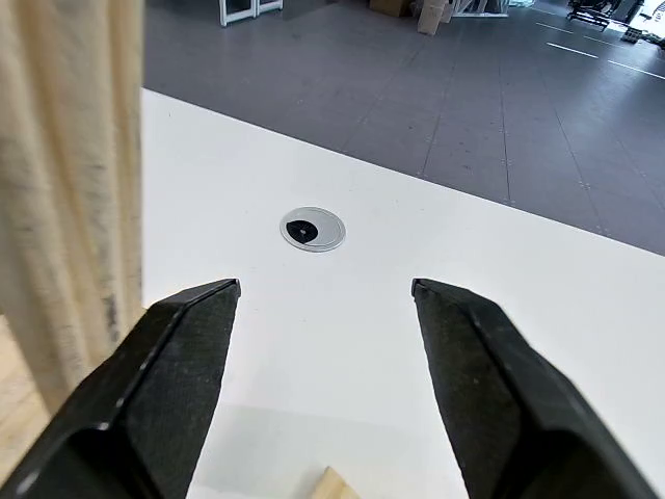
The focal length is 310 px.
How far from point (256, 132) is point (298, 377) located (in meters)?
0.30

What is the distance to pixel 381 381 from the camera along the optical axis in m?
0.20

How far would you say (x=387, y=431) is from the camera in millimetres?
181

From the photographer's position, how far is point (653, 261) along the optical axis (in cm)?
32.4

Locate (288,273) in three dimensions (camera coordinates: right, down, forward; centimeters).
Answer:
(-3.2, 0.4, 24.7)

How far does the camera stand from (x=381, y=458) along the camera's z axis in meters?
0.17

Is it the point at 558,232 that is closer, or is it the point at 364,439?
the point at 364,439

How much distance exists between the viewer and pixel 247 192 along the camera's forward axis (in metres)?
0.30

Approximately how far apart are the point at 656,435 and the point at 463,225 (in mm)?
209

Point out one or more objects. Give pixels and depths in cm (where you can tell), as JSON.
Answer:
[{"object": "round metal grommet", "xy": [313, 229], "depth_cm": 28.4}, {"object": "standing leg", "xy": [72, 187]}]

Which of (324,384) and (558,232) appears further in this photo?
(558,232)

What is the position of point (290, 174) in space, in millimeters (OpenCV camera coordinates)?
(-41, -100, 332)

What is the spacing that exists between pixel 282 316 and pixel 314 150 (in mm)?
229

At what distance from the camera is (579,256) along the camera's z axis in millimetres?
311

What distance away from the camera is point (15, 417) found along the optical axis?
0.14 meters

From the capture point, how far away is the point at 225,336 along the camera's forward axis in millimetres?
93

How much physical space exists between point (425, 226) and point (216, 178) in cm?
21.0

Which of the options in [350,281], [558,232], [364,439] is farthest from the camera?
[558,232]
